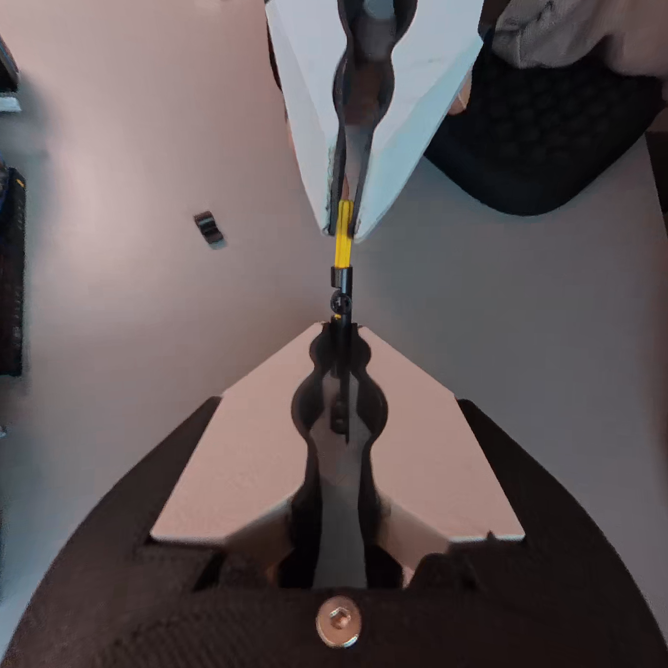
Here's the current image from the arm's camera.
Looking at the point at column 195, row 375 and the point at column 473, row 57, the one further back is the point at column 195, row 375.
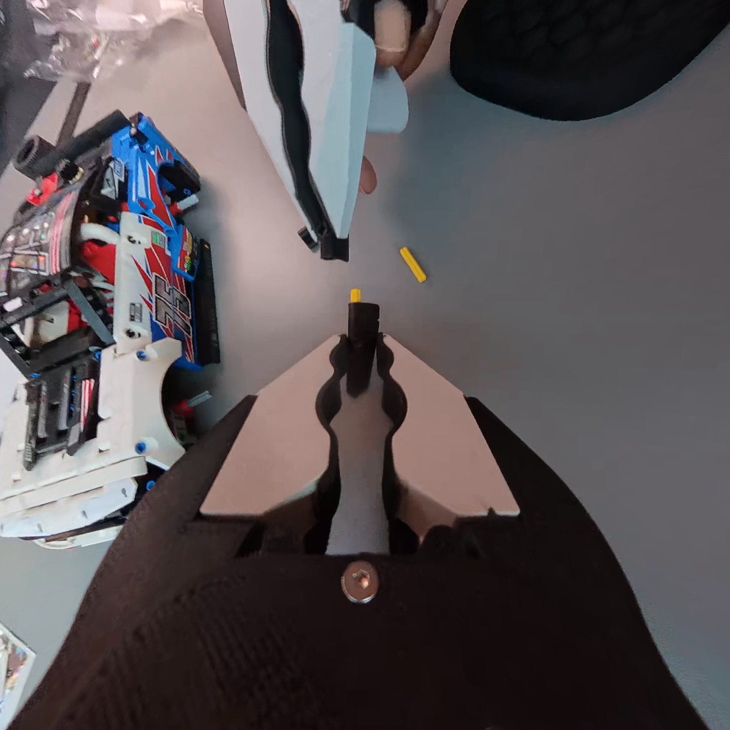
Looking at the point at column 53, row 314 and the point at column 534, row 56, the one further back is the point at column 53, row 314.
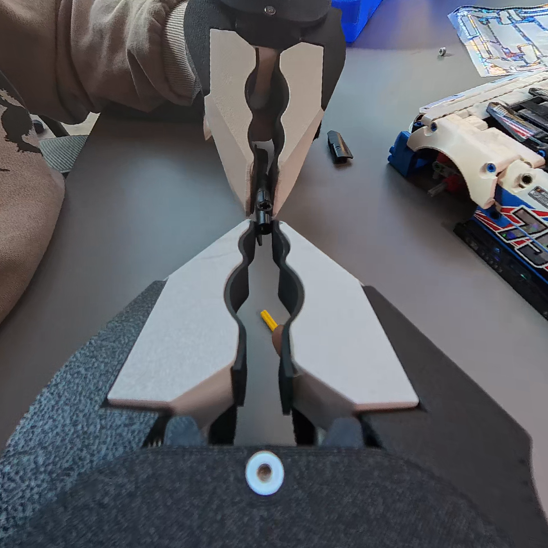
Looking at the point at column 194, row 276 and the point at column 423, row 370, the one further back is the point at column 194, row 276.
